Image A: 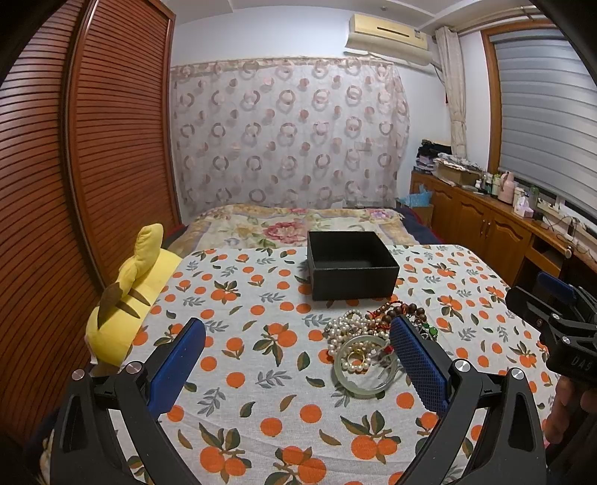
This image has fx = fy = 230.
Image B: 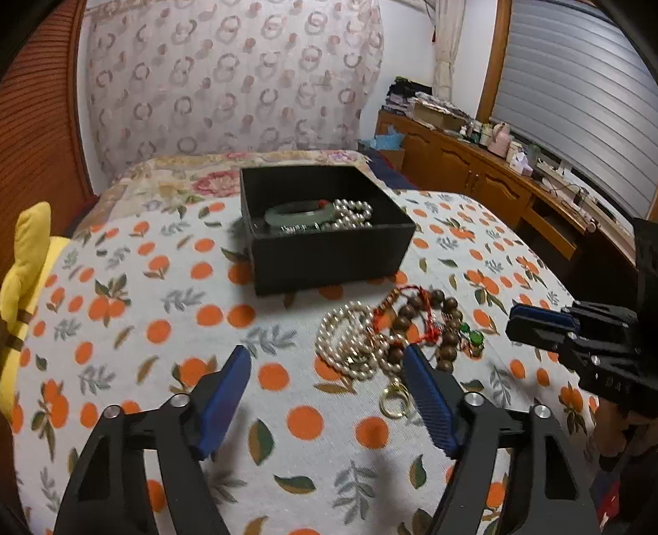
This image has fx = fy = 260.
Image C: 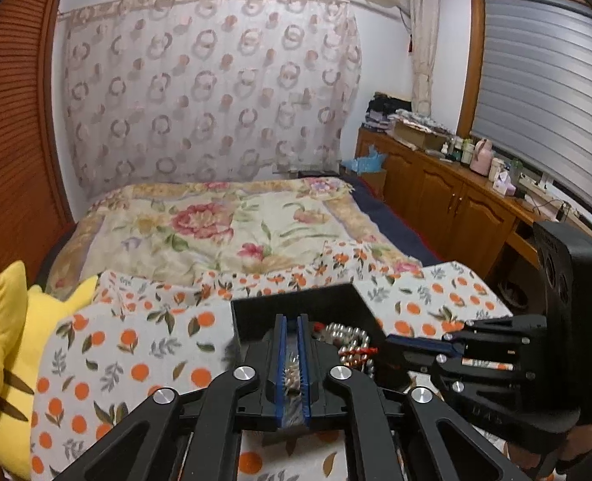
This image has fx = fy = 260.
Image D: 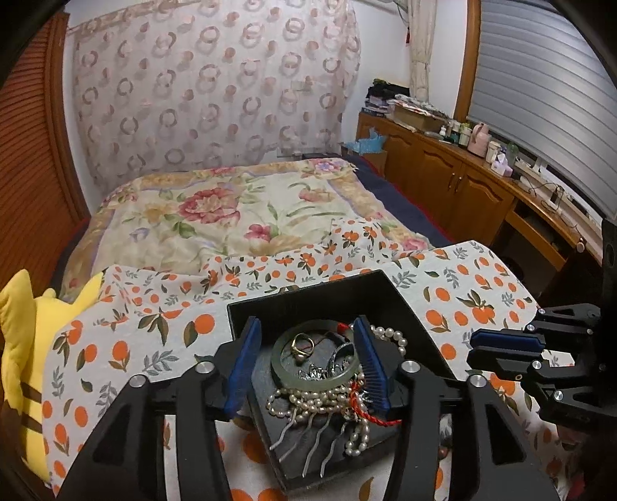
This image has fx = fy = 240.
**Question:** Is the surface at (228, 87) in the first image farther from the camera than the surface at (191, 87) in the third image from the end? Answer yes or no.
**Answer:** yes

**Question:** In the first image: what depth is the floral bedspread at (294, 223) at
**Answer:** 134.7 cm

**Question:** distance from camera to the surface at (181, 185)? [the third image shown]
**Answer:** 122.1 cm

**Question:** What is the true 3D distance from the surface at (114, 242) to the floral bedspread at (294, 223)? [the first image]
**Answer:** 96.8 cm

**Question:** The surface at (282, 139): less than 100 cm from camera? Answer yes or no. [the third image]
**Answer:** no

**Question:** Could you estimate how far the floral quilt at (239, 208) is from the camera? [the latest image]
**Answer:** 86.4 cm

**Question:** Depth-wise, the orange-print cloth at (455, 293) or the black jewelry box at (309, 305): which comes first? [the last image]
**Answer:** the black jewelry box

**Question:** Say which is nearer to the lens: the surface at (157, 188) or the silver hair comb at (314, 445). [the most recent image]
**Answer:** the silver hair comb at (314, 445)

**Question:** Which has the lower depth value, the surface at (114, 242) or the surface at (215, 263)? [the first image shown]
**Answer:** the surface at (215, 263)

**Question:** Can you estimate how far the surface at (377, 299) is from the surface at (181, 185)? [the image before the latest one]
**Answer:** 118.7 cm

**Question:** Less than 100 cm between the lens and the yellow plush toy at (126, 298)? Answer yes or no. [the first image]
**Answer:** yes

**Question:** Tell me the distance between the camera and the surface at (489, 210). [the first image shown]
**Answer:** 114.7 cm

